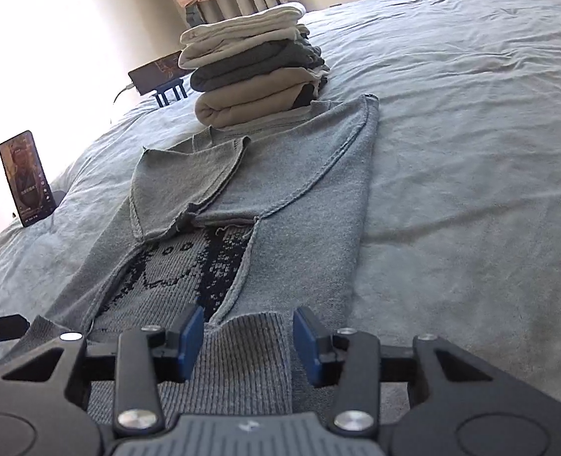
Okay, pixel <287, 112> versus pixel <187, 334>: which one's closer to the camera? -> pixel <187, 334>
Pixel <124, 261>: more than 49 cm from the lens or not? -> no
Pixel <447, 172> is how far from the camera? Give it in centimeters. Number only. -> 27.1
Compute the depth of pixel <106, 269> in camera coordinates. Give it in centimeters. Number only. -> 32.6
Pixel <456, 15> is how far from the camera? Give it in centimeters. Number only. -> 67.9
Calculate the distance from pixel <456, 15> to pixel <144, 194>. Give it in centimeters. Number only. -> 77.6
